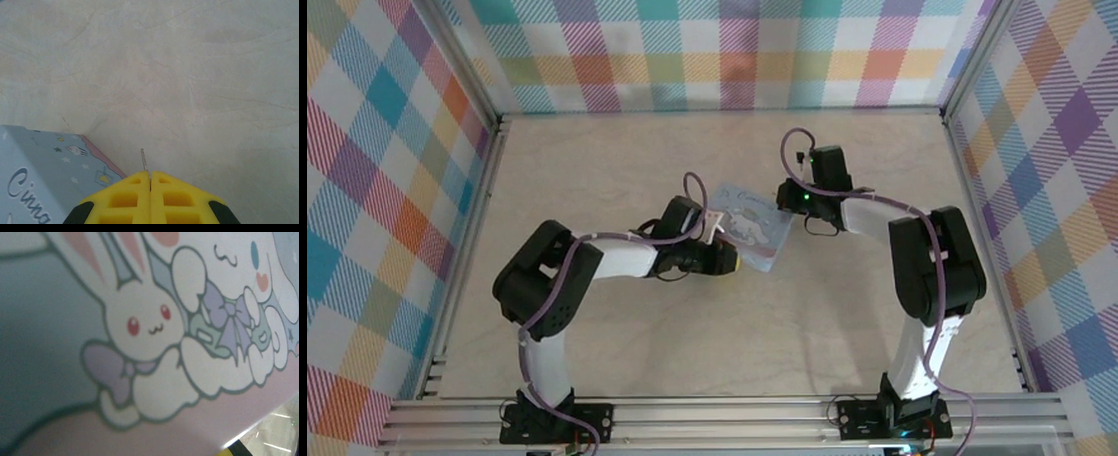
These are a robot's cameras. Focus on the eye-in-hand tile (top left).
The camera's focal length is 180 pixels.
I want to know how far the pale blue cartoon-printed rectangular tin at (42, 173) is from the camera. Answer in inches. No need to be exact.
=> 4 inches
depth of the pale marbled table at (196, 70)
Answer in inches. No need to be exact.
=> 6 inches
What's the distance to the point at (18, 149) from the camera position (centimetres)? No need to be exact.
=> 12 centimetres
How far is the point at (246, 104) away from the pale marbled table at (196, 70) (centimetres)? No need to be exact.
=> 5 centimetres
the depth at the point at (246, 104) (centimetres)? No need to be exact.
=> 13 centimetres
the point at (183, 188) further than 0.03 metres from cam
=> yes
